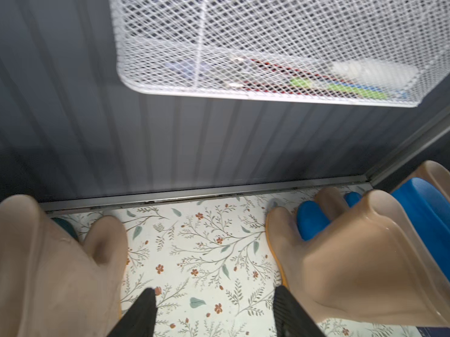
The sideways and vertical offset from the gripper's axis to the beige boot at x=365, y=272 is 0.222 metres to the right and 0.157 metres down.
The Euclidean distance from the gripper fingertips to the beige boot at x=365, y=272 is 0.308 metres.
